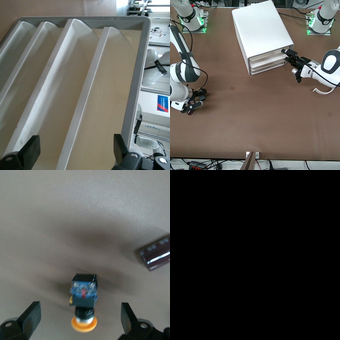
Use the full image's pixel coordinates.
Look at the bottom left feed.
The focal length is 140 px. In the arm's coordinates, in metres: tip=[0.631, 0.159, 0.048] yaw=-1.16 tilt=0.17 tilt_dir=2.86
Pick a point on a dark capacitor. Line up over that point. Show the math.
Dark capacitor: pixel (164, 251)
Going straight down, the gripper lands at: (85, 295)
Gap right in the image ≈ 0.097 m
Gap up in the image ≈ 0.062 m
Image right, in the arm's axes = (cos(yaw), sin(yaw)) = (cos(-1.16), sin(-1.16)) = (0.399, -0.917)
Image up, in the arm's axes = (-sin(yaw), cos(yaw)) = (0.917, 0.399)
Move = gap right × image right + gap up × image up = 0.097 × (0.399, -0.917) + 0.062 × (0.917, 0.399) = (0.096, -0.064) m
Goal = tip + move = (0.631, 0.159) + (0.096, -0.064) = (0.727, 0.095) m
Distance to move = √(0.096² + (-0.064)²) = 0.115 m
Lined up before the move (within 0.02 m)? 0.115 ≥ 0.02, so no
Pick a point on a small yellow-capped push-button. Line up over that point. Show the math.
Small yellow-capped push-button: pixel (84, 304)
Going straight down, the gripper lands at: (85, 295)
Gap right in the image ≈ -0.002 m
Gap up in the image ≈ -0.014 m
Image right, in the arm's axes = (cos(yaw), sin(yaw)) = (cos(-1.16), sin(-1.16)) = (0.399, -0.917)
Image up, in the arm's axes = (-sin(yaw), cos(yaw)) = (0.917, 0.399)
Move = gap right × image right + gap up × image up = -0.002 × (0.399, -0.917) + (-0.014) × (0.917, 0.399) = (-0.014, -0.004) m
Goal = tip + move = (0.631, 0.159) + (-0.014, -0.004) = (0.617, 0.155) m
Distance to move = √((-0.014)² + (-0.004)²) = 0.015 m
Lined up before the move (within 0.02 m)? 0.015 < 0.02, so yes
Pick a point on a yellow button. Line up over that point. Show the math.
Yellow button: pixel (84, 314)
Going straight down, the gripper lands at: (85, 295)
Gap right in the image ≈ -0.002 m
Gap up in the image ≈ -0.032 m
Image right, in the arm's axes = (cos(yaw), sin(yaw)) = (cos(-1.16), sin(-1.16)) = (0.399, -0.917)
Image up, in the arm's axes = (-sin(yaw), cos(yaw)) = (0.917, 0.399)
Move = gap right × image right + gap up × image up = -0.002 × (0.399, -0.917) + (-0.032) × (0.917, 0.399) = (-0.030, -0.011) m
Goal = tip + move = (0.631, 0.159) + (-0.030, -0.011) = (0.601, 0.148) m
Distance to move = √((-0.030)² + (-0.011)²) = 0.032 m
Lined up before the move (within 0.02 m)? 0.032 ≥ 0.02, so no
